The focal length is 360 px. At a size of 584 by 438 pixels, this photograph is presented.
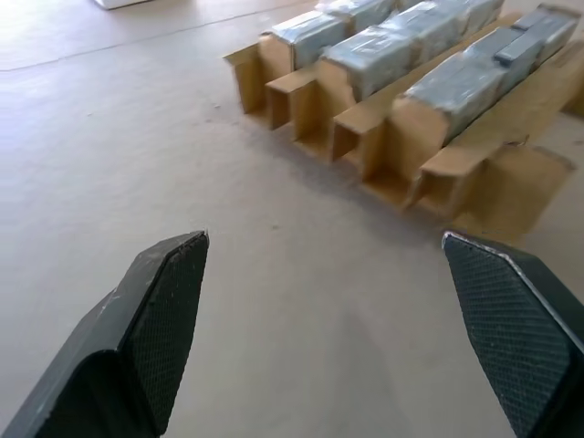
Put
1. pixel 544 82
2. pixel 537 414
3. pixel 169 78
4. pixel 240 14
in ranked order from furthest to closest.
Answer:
pixel 240 14
pixel 169 78
pixel 544 82
pixel 537 414

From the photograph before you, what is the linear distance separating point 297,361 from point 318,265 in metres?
0.04

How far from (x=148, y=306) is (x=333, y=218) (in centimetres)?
11.1

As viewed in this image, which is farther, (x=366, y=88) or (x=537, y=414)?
(x=366, y=88)

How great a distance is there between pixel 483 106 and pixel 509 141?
21mm

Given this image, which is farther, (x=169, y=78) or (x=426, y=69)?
(x=169, y=78)

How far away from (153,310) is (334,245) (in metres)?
0.10

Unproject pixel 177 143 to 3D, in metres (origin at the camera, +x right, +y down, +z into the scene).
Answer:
(-0.064, -0.044, 0.198)

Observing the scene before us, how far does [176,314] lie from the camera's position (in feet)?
0.25

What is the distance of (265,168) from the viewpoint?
0.18 m

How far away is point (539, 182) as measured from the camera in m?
0.13

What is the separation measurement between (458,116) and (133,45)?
0.26 m

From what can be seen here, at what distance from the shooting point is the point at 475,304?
3.31 inches

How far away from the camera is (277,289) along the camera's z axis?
13.9 centimetres

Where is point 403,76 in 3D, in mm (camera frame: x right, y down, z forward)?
(56, -74, 178)

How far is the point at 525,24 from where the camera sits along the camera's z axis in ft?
0.60

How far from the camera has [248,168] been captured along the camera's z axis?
0.18 meters

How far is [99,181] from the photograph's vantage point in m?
0.18

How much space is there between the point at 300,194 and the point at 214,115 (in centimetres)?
8.5

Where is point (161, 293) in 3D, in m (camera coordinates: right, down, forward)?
(-0.025, 0.014, 0.069)

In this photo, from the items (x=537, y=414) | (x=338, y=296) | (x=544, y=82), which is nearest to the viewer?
(x=537, y=414)

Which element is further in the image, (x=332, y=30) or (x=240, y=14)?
(x=240, y=14)

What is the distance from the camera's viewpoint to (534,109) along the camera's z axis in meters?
0.16
